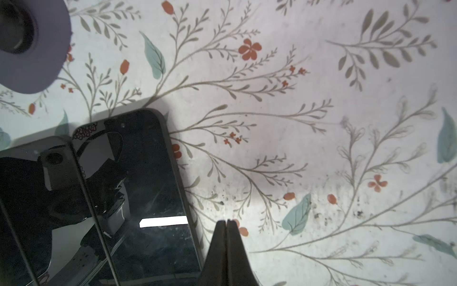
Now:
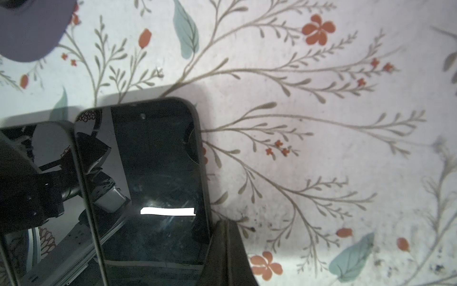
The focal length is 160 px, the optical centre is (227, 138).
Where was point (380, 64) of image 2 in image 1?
[296, 69]
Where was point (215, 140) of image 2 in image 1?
[185, 138]
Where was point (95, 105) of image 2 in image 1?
[90, 121]
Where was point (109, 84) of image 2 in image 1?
[100, 104]
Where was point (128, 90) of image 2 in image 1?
[115, 107]
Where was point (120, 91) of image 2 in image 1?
[109, 108]
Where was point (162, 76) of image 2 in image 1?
[140, 93]
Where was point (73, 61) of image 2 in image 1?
[70, 89]
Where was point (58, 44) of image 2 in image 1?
[58, 77]
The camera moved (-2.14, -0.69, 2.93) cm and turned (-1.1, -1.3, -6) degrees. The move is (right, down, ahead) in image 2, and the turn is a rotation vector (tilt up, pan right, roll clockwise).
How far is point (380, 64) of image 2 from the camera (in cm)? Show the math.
Match in image 1: (296, 69)
Lens distortion: small, but non-square pixels can throw off triangulation
Depth ≈ 7.9 cm
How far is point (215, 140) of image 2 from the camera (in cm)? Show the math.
Match in image 1: (185, 138)
Lens distortion: small
Without the rotation = (185, 138) rotated by (1.1, 1.3, 6) degrees = (189, 131)
Parallax in x = 189 − 215 = -26 px
Pixels from centre = 189 − 227 = -38 px
Depth = (focal length × move right − pixels from centre × move ahead) / parallax = (160 × (-2.14) − (-38) × 2.93) / (-26) = (-342.4 − (-111.34)) / (-26) = -231.06 / (-26) = 8.9 cm
